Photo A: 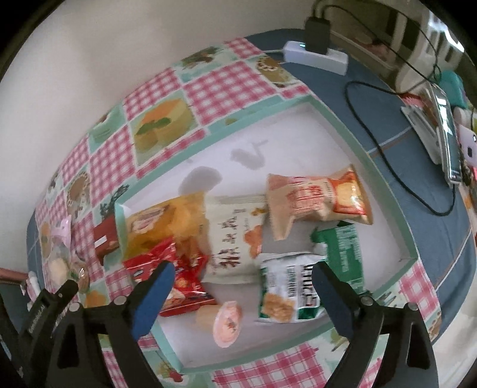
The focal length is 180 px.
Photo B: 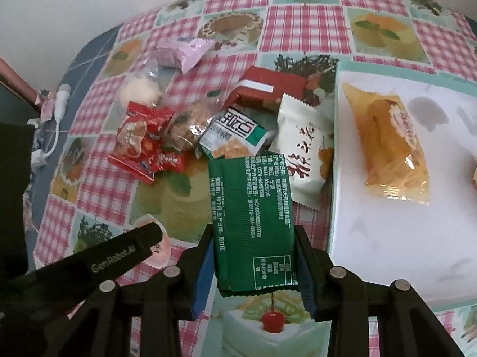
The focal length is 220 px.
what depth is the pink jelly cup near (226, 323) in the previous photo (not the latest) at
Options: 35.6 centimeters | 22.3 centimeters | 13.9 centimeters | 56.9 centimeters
13.9 centimeters
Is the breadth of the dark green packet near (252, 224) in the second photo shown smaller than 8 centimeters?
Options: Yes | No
Yes
